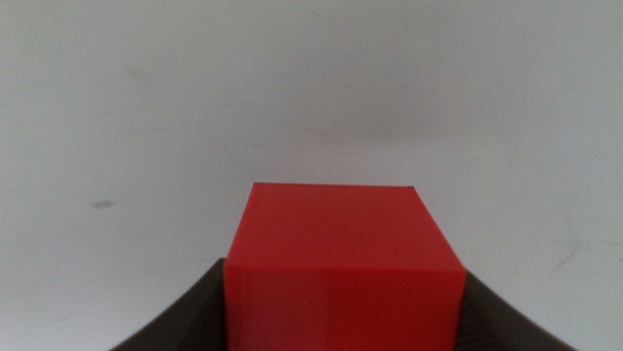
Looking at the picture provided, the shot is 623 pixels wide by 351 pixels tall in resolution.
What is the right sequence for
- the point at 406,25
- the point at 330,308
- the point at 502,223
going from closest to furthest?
the point at 330,308 < the point at 406,25 < the point at 502,223

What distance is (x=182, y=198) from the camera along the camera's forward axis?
180 mm

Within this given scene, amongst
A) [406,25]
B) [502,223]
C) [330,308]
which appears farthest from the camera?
[502,223]

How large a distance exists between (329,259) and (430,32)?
10.8cm

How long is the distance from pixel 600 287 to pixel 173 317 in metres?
0.195

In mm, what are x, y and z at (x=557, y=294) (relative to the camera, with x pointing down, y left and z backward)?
(52, -113, -198)

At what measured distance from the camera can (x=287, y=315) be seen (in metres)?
0.087

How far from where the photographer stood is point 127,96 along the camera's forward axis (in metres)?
0.167

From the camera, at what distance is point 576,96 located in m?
0.170

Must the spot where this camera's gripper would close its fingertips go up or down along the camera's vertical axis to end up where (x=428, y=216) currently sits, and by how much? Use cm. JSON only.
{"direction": "up", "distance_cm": 2.2}

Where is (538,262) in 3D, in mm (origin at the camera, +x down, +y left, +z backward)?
(37, -102, -193)

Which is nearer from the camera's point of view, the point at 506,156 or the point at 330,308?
the point at 330,308

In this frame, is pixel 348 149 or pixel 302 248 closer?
pixel 302 248

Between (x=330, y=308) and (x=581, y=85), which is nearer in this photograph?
(x=330, y=308)

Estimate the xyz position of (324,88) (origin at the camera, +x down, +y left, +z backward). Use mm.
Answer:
(-34, -7, -166)

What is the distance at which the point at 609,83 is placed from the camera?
0.552 ft

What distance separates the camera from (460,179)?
180 mm

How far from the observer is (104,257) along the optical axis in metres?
0.188

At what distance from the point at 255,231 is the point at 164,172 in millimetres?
89

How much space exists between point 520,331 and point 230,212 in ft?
0.407

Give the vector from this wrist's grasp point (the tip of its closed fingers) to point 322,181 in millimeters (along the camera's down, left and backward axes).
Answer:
(-30, 0, -60)

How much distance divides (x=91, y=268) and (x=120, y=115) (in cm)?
6.9

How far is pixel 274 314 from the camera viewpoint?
0.087 meters

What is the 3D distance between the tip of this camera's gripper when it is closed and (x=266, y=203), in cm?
3.1

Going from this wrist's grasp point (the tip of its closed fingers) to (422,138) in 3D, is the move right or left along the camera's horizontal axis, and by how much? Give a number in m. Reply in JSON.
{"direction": "right", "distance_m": 0.039}

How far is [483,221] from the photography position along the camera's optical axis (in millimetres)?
186

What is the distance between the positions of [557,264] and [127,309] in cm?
19.0
